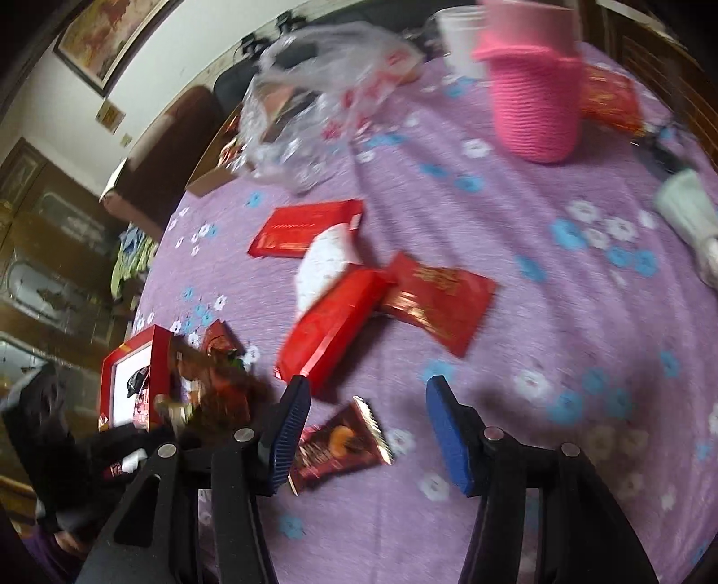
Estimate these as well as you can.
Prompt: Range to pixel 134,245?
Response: Seen from the camera, pixel 134,245 lies at a depth of 146.9 cm.

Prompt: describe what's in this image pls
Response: A gripper's two blue-padded fingers are over a purple floral tablecloth with several red snack-type packets on it, plus a clear plastic bag, a pink textured container and a red-framed box around them.

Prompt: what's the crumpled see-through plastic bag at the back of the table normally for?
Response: Carrying shopping or other small items.

